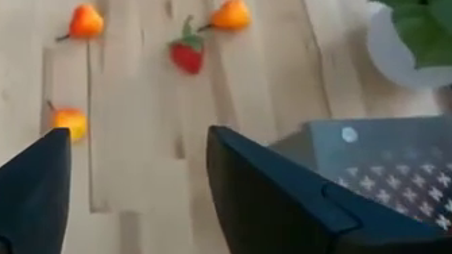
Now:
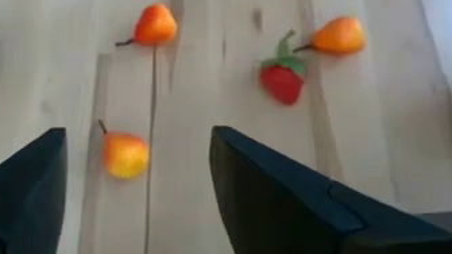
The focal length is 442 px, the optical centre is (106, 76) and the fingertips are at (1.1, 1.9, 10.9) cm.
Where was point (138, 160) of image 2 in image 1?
[79, 128]
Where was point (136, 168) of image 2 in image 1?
[79, 134]
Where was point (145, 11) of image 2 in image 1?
[75, 11]
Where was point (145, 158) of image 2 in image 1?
[84, 126]
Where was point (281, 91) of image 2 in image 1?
[187, 64]
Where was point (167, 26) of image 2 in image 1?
[94, 22]
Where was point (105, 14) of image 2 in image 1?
[46, 15]
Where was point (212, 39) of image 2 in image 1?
[133, 28]
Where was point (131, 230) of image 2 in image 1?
[79, 181]
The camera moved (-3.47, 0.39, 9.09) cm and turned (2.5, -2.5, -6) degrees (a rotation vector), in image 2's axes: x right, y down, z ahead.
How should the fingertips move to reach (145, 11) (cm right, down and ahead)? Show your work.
In image 1: (75, 11)
Lens distortion: small
Without the rotation = (75, 11) rotated by (-2.5, 2.5, 6) degrees = (100, 29)
Disparity in x = 100 - 145 = -45 px
Pixels from centre = 100 - 106 = -6 px
Depth = (focal length × move right - pixels from centre × move ahead) / disparity = (442 × (-3.47) - (-6) × 9.09) / (-45) = (-1533.74 - (-54.54)) / (-45) = -1479.2 / (-45) = 32.9 cm
Right of the camera = (x - centre x) × depth / focal length = (145 - 106) × 32.9 / 442 = 2.9 cm
Down from the camera = (y - centre y) × depth / focal length = (11 - 76) × 32.9 / 442 = -4.8 cm
Offset = (right, down, depth) - fingertips = (2.9, -4.8, 32.9) - (1.1, 1.9, 10.9) = (1.8, -6.7, 22.0) cm
Between the fingers? no
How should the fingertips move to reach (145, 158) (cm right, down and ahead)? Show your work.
In image 1: (84, 126)
Lens distortion: small
Without the rotation = (84, 126) rotated by (-2.5, 2.5, 6) degrees = (97, 144)
Disparity in x = 97 - 145 = -48 px
Pixels from centre = 97 - 106 = -9 px
Depth = (focal length × move right - pixels from centre × move ahead) / disparity = (442 × (-3.47) - (-9) × 9.09) / (-48) = (-1533.74 - (-81.81)) / (-48) = -1451.93 / (-48) = 30.2 cm
Right of the camera = (x - centre x) × depth / focal length = (145 - 106) × 30.2 / 442 = 2.7 cm
Down from the camera = (y - centre y) × depth / focal length = (158 - 76) × 30.2 / 442 = 5.6 cm
Offset = (right, down, depth) - fingertips = (2.7, 5.6, 30.2) - (1.1, 1.9, 10.9) = (1.6, 3.7, 19.3) cm
Between the fingers? no
